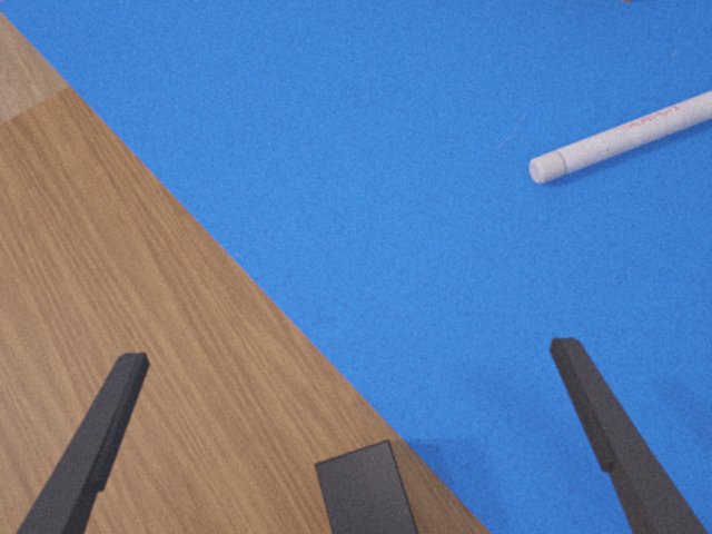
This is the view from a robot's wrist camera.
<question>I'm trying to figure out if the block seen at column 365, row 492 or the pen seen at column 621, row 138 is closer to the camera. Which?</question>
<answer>block</answer>
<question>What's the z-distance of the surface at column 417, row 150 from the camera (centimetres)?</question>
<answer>20.4</answer>
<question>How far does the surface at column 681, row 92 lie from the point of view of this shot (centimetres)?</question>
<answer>20.6</answer>
